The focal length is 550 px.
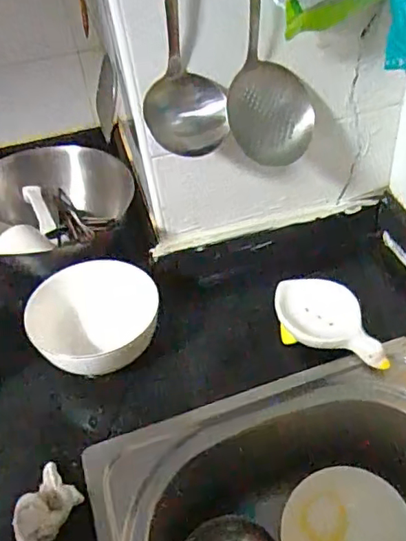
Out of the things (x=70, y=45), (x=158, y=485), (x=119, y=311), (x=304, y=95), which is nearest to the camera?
(x=158, y=485)

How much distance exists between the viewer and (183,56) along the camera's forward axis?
0.585 m

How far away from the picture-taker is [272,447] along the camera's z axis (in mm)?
654

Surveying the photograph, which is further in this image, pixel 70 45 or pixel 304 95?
pixel 70 45

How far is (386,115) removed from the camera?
2.281 feet

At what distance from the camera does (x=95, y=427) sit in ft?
2.230

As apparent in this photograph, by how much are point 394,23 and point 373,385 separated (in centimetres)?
39.3

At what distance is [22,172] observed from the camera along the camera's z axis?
0.879m

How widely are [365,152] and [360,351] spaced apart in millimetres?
277

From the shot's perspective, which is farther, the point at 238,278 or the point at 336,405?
the point at 238,278

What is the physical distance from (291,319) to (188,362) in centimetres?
15.6

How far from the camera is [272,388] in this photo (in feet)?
2.110

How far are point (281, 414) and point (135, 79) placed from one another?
640mm

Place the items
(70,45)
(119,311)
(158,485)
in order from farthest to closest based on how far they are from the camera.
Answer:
(70,45) → (119,311) → (158,485)

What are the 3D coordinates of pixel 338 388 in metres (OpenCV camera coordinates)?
(0.162, 0.141, 0.640)

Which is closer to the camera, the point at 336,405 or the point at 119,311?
the point at 336,405

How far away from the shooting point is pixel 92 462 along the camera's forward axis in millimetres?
595

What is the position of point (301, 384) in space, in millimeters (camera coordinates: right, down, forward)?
(119, 137, 644)

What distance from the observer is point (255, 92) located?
23.98 inches

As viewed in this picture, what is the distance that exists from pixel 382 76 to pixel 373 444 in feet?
1.461

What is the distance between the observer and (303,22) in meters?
0.529

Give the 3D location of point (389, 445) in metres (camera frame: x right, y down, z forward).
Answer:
(0.221, 0.207, 0.630)

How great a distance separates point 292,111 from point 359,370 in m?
0.317
